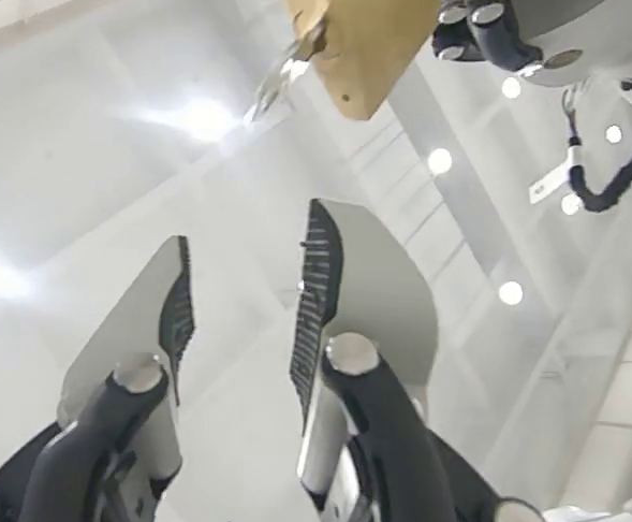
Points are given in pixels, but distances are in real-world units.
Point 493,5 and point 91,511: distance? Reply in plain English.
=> The actual distance between point 493,5 and point 91,511 is close to 153mm.
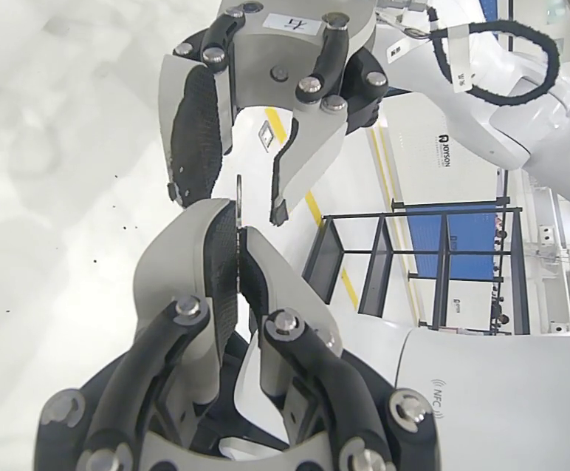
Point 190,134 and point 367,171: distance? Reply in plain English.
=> The actual distance between point 190,134 and point 367,171 is close to 3844mm.
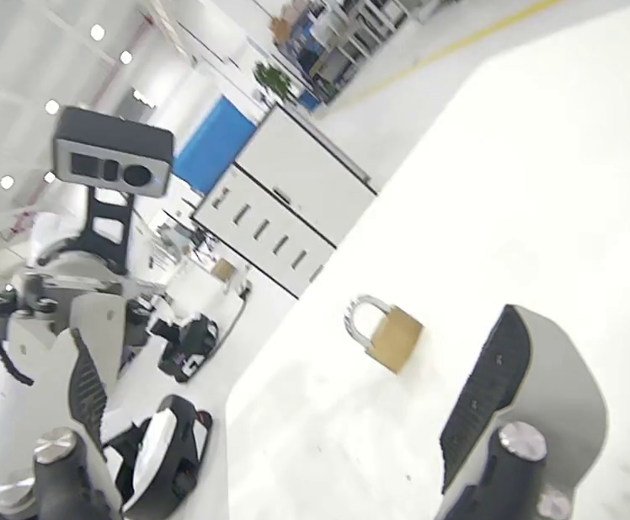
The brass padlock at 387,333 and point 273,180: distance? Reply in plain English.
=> The actual distance between the brass padlock at 387,333 and point 273,180 is close to 1690mm.
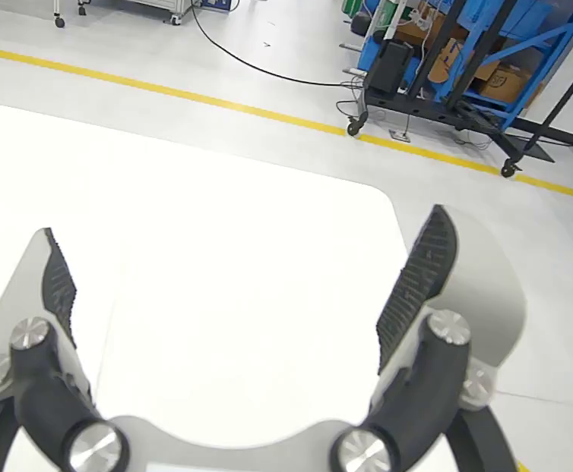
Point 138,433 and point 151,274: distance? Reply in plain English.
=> The actual distance between point 138,433 and point 151,274 is close to 307mm.
